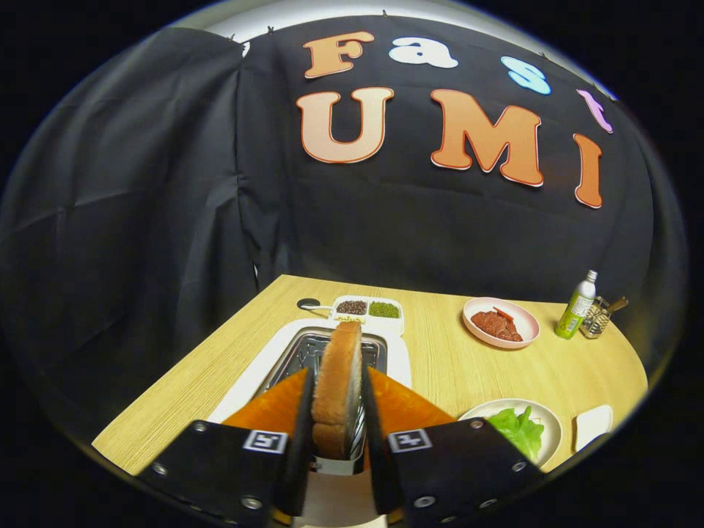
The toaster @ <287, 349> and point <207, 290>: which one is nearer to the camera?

the toaster @ <287, 349>

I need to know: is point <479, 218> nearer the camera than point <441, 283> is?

yes

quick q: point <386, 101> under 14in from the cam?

no

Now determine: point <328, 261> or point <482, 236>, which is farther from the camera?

point <328, 261>

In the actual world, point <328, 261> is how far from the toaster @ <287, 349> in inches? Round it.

approx. 27in

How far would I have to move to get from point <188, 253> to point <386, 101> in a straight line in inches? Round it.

approx. 33in

